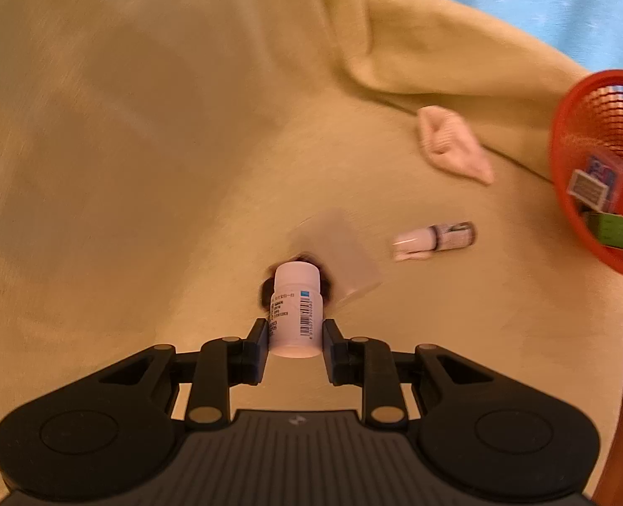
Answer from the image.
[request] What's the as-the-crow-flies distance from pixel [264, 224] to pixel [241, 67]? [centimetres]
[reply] approx. 15.4 cm
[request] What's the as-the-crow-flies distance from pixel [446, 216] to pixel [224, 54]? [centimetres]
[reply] approx. 26.8 cm
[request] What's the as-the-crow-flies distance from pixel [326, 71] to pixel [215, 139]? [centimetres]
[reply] approx. 18.5 cm
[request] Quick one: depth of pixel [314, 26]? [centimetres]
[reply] approx. 26.6 cm
